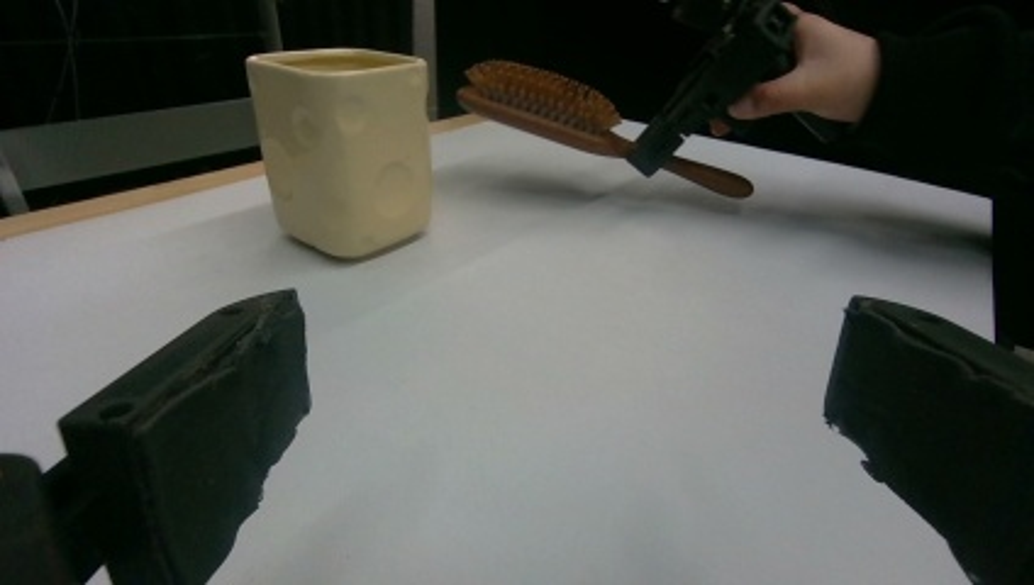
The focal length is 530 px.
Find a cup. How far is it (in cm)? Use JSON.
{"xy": [340, 98], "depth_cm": 27.1}
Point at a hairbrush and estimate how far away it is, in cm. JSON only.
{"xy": [518, 93], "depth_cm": 39.9}
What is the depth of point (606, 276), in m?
0.326
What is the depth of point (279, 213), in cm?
33.4
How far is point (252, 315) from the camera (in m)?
0.078
